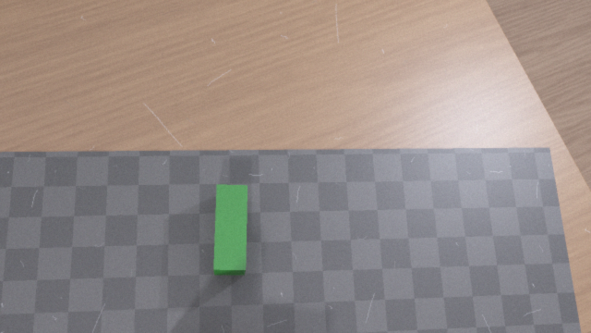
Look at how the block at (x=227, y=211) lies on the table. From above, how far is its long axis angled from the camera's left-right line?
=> 90 degrees.
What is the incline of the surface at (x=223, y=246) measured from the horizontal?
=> 0 degrees.
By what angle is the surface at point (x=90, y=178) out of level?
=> 0 degrees.
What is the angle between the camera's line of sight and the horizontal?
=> 72 degrees.
